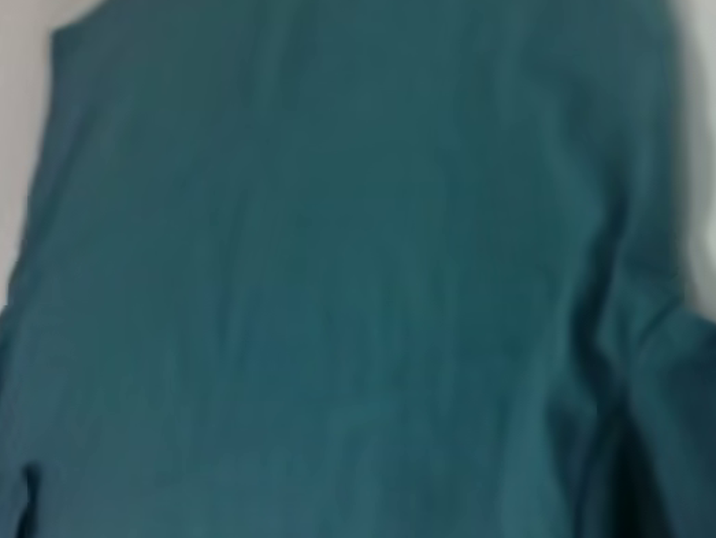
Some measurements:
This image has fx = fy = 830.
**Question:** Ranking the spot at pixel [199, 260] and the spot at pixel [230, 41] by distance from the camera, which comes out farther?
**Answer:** That's the spot at pixel [230, 41].

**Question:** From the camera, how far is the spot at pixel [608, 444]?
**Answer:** About 9.6 inches.

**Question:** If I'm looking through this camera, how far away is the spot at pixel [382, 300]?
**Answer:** Approximately 13.7 inches.

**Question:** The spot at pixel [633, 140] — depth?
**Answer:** Approximately 11.2 inches.

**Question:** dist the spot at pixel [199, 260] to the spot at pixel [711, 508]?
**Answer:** Somewhere around 12.3 inches.

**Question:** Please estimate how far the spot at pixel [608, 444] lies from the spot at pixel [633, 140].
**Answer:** Around 4.2 inches.

